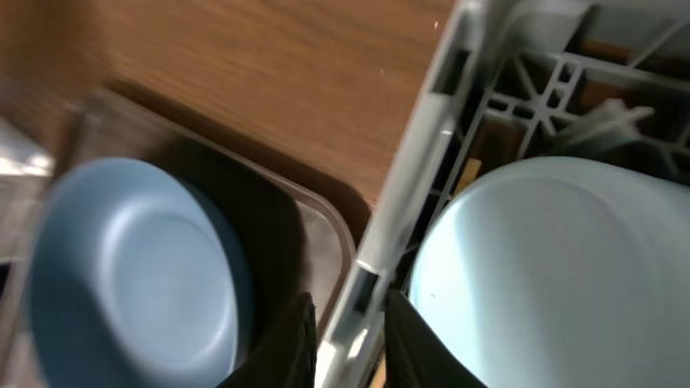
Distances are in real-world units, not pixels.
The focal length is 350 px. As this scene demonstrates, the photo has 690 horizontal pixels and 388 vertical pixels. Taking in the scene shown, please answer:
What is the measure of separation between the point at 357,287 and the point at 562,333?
76 millimetres

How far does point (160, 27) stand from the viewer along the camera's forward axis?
297 mm

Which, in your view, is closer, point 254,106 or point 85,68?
point 254,106

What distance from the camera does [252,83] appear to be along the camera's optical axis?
26.3 centimetres

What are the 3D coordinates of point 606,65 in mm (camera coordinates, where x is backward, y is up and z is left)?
(-167, 61, -128)

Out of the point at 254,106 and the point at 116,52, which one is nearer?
the point at 254,106

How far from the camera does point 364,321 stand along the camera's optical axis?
133mm

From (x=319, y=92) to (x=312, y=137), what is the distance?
32 millimetres

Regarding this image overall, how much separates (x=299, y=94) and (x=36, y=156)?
274 mm

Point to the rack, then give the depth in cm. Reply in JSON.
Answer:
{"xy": [431, 128], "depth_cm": 11.8}

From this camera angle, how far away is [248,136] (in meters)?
0.264

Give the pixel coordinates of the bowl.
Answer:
[538, 268]

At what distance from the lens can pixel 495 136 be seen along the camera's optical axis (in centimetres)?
19.4

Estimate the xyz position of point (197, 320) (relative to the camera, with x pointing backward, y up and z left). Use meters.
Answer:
(-0.271, -0.100, 0.112)

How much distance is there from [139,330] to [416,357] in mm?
309

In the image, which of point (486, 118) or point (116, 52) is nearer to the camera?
point (486, 118)

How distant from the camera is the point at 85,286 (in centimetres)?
29.7

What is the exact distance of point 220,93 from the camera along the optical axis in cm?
27.3

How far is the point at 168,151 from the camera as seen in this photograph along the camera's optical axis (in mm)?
287
